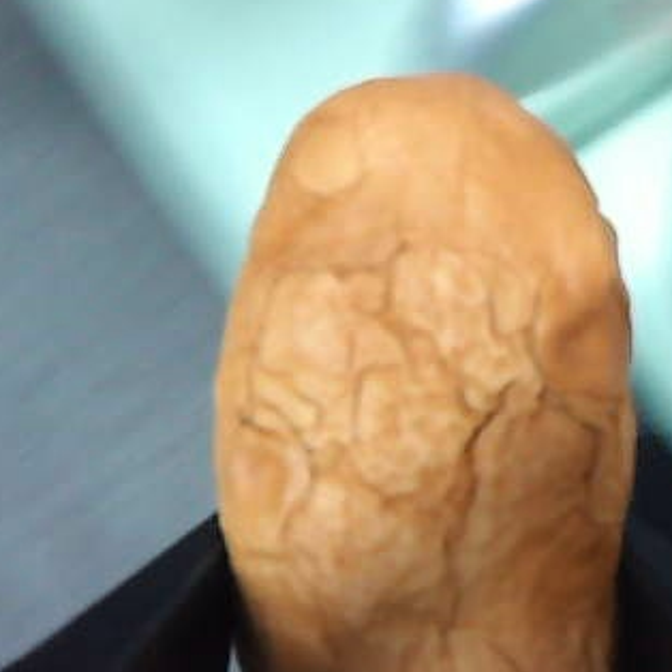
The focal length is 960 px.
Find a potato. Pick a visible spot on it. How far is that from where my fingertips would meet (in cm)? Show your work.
Where the fingertips would meet: pixel (420, 540), depth ≈ 12.3 cm
Potato: pixel (426, 409), depth ≈ 10.3 cm
Ahead = object depth - fingertip depth = 10.3 - 12.3 = -2.0 cm
Right of the fingertips ≈ 0.0 cm
Down from the fingertips ≈ -1.9 cm
Straight-line distance = sqrt(ahead^2 + right^2 + down^2) = sqrt((-2.0)^2 + 0.0^2 + (-1.9)^2) = 2.8 cm
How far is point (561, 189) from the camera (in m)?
0.114
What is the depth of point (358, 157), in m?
0.115
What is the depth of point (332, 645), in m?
0.105
